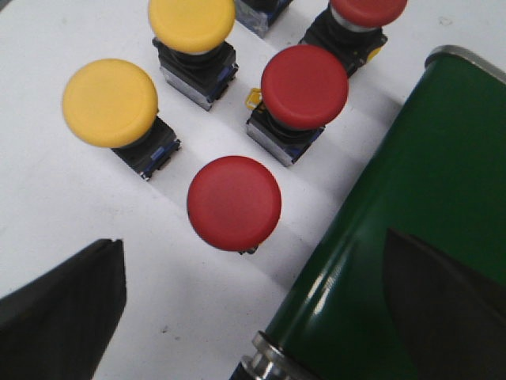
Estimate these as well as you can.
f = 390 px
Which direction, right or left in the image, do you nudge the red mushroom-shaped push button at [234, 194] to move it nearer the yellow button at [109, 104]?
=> left
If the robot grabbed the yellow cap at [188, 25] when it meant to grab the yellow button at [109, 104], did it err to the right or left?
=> right
